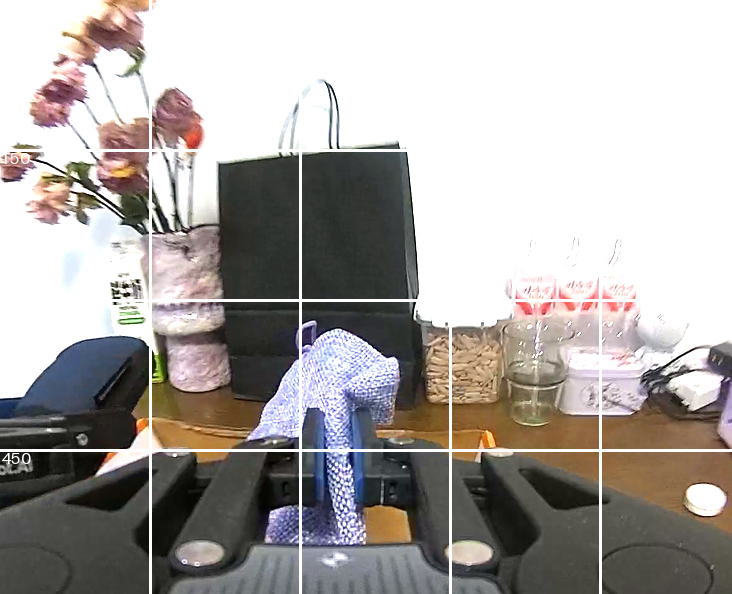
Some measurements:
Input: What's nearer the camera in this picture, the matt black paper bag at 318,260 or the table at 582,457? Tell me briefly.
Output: The table is closer.
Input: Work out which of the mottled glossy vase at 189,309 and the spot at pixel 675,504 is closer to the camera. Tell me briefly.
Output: I'd say the spot at pixel 675,504.
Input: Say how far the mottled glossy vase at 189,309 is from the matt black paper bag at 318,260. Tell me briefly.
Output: Best guess: 206mm.
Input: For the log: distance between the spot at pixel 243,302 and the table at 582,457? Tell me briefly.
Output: The distance is about 466mm.
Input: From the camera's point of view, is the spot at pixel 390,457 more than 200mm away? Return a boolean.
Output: False
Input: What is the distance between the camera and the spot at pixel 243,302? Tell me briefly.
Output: It's roughly 607mm from the lens.
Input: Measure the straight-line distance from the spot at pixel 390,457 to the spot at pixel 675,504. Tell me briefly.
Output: Looks like 397mm.
